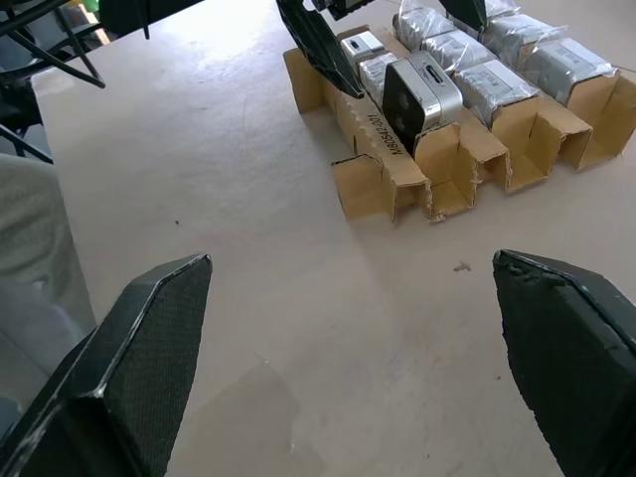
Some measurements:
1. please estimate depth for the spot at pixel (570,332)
approx. 6.9 cm
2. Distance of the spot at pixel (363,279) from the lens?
approx. 20.8 cm
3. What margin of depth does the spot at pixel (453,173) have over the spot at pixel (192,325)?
approx. 13.6 cm
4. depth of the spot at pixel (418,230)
approx. 22.2 cm
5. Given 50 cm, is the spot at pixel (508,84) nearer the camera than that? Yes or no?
yes
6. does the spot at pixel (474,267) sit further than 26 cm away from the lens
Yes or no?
no
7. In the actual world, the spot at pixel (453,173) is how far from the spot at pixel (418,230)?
approx. 3.8 cm
